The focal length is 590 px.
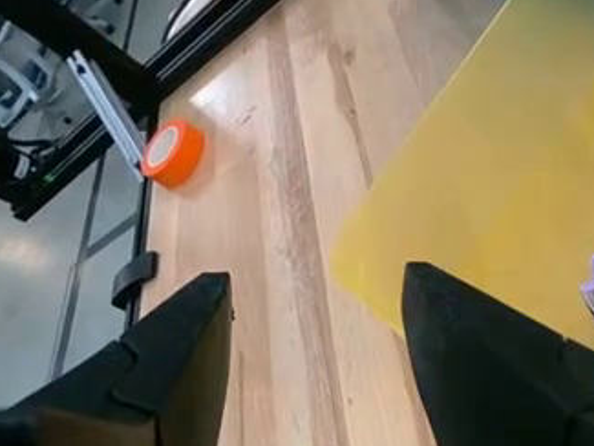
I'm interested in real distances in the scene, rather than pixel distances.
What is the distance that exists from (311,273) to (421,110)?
0.122 meters

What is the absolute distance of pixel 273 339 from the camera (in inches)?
14.43

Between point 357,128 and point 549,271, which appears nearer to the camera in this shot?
point 549,271

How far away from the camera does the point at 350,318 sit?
0.333 meters

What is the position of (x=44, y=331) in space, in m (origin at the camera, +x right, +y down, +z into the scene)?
(-0.980, 0.422, 2.262)

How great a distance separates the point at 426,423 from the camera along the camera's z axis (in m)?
0.276

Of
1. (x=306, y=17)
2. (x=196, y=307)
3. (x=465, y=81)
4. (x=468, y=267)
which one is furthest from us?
(x=306, y=17)

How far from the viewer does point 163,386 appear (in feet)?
0.207

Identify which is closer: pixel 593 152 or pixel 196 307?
pixel 196 307

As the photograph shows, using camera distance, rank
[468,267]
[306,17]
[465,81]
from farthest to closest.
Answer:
[306,17]
[468,267]
[465,81]

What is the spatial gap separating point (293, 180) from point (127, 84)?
0.963 feet

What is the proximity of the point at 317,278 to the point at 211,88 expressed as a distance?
0.293 metres

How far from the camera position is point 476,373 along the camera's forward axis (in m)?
0.080

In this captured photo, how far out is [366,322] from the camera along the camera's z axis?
324 mm

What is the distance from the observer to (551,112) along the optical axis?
0.970ft

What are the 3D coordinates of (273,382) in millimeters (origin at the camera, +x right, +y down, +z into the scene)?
(-14, 92, 350)

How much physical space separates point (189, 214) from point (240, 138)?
78 mm

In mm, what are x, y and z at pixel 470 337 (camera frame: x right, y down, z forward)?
(23, 15, 80)

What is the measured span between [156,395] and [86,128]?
0.715 m

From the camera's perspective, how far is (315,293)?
1.182ft

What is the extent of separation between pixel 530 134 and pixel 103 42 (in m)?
0.461

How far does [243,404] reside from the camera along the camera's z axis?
1.167 ft
